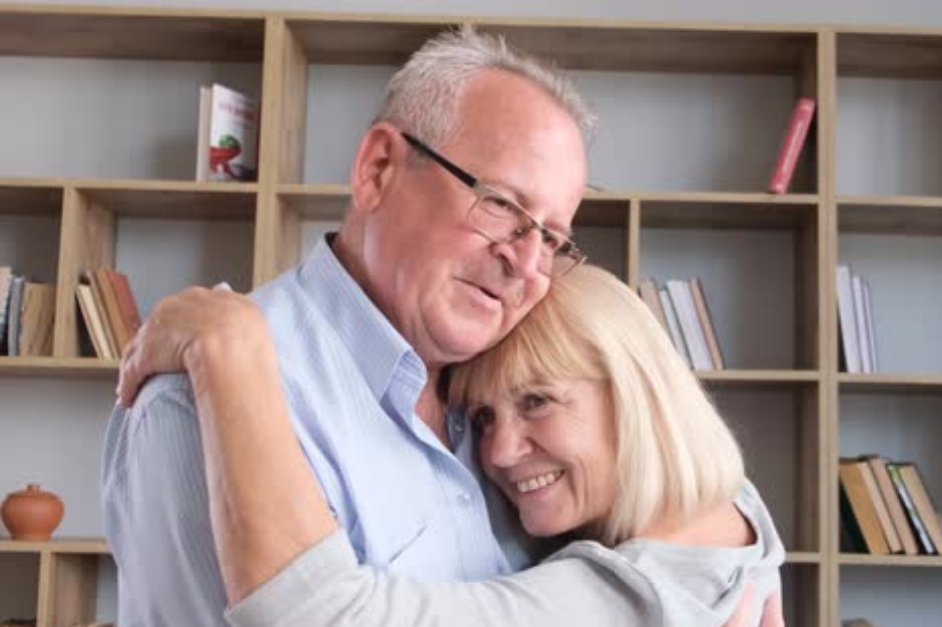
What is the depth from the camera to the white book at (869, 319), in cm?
352.1
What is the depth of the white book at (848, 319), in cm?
349.8
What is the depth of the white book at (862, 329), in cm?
350.8
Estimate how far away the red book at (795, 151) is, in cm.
351.0
